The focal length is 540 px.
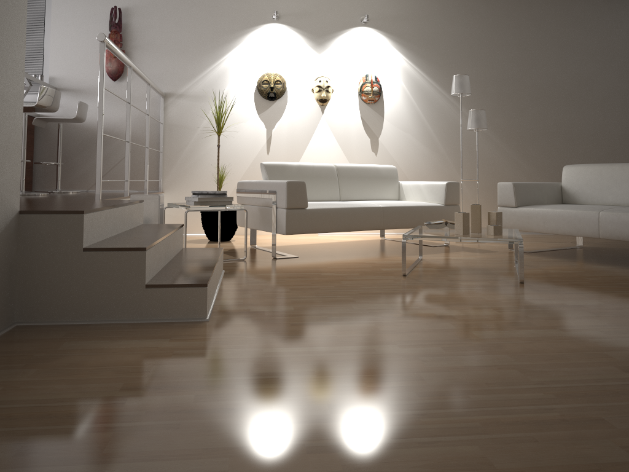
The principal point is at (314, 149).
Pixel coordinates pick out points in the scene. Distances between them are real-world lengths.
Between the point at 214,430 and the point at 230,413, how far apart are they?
3.6 inches

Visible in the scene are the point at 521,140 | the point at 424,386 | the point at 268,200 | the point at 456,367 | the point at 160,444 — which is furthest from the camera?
the point at 521,140

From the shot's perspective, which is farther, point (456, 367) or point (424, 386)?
point (456, 367)

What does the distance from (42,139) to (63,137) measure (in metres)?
0.21

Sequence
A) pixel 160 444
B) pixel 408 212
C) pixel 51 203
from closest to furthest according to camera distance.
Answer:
1. pixel 160 444
2. pixel 51 203
3. pixel 408 212

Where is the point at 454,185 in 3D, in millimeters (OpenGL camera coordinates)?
(1236, -313, -4758)

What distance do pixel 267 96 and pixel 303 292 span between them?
3.28 metres

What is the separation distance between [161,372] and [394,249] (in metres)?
3.15

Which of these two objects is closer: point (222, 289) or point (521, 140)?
point (222, 289)

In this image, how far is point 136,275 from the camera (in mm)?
2201

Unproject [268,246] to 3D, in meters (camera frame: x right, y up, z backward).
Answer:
(-0.41, -0.85, -4.75)

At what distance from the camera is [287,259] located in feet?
12.9

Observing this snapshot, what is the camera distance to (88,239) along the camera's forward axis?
2.25 m

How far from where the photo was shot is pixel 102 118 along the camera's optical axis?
339 cm

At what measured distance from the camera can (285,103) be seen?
5.83 meters

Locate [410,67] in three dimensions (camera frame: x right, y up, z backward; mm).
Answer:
(1068, 916, -6014)

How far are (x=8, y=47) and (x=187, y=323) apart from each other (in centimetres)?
128

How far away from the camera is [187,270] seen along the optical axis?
2545 mm

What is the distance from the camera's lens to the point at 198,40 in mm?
5765

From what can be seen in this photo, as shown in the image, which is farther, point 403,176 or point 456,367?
point 403,176

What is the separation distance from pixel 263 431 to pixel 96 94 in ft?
16.5

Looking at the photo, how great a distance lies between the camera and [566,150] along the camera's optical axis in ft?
20.2

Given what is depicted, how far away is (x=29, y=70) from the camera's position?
18.7 feet
